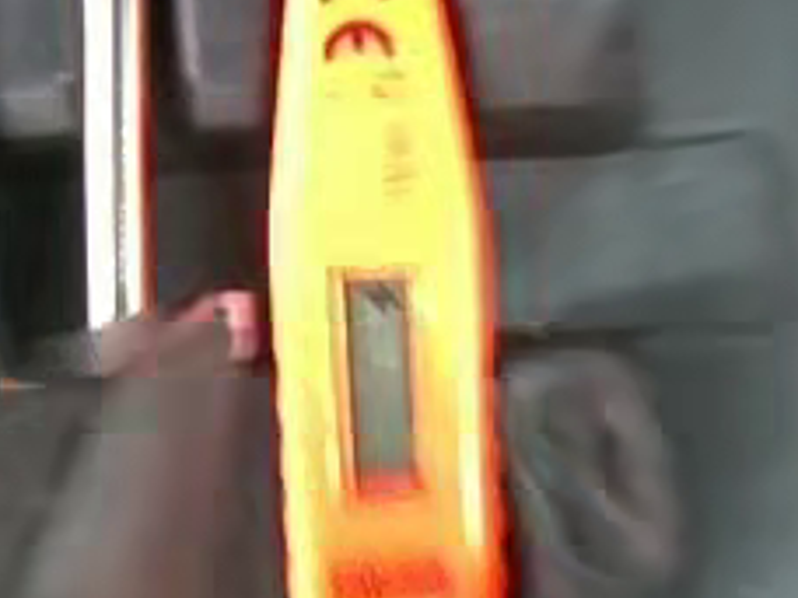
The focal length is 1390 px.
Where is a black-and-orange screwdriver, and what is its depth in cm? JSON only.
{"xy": [383, 250], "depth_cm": 11.1}
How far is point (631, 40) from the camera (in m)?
0.120
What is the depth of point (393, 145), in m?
0.112
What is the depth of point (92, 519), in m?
0.074
